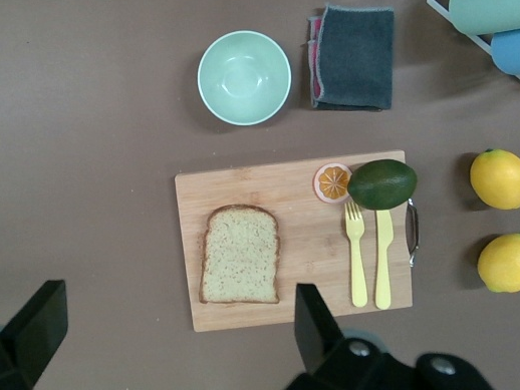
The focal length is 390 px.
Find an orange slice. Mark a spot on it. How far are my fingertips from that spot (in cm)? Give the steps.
Where the fingertips would meet: at (184, 292), depth ≈ 16.4 cm
Orange slice: at (331, 178), depth ≈ 54.7 cm
Ahead = object depth - fingertip depth = 54.7 - 16.4 = 38.3 cm
Right of the fingertips ≈ 18.2 cm
Down from the fingertips ≈ -2.0 cm
Total distance = √(ahead² + right² + down²) = √(38.3² + 18.2² + (-2.0)²) = 42.5 cm
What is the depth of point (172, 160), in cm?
56.1
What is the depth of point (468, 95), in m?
0.554
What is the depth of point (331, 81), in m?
0.518
